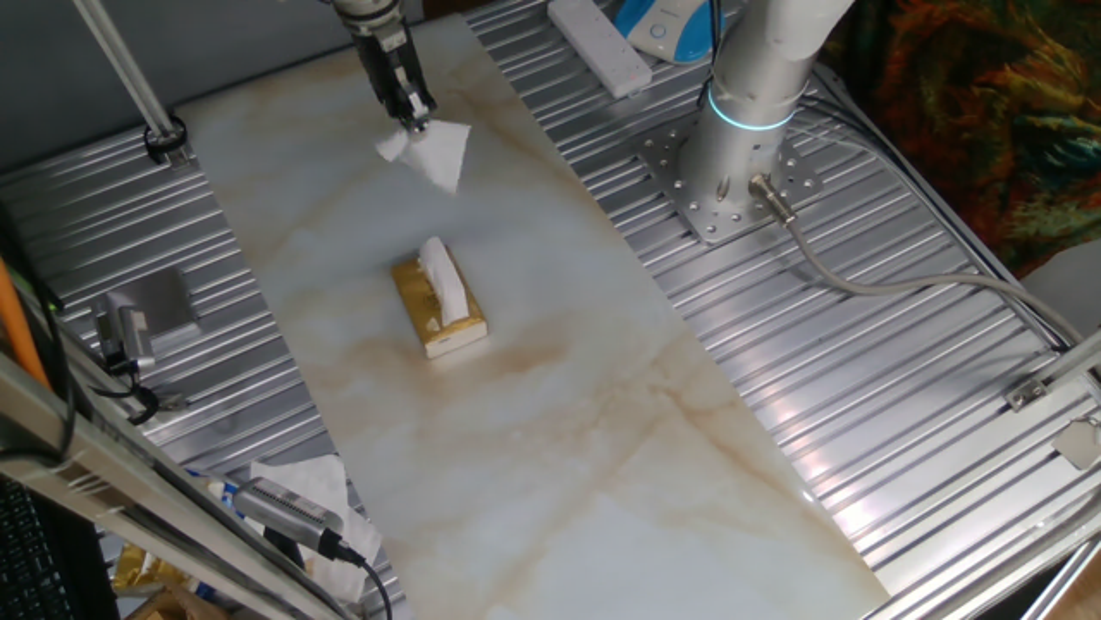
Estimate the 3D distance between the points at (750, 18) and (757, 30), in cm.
1.7
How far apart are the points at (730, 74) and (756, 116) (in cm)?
7.1
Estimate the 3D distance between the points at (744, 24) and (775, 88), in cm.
9.5
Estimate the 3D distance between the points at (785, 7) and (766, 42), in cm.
6.9
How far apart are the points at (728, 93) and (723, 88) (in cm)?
1.0
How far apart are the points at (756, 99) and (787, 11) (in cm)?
15.7
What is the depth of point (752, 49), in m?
0.976
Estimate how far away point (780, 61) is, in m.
0.975
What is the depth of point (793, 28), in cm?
91.9
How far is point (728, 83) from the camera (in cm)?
104.1
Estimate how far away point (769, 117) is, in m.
1.069
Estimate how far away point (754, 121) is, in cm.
107.3
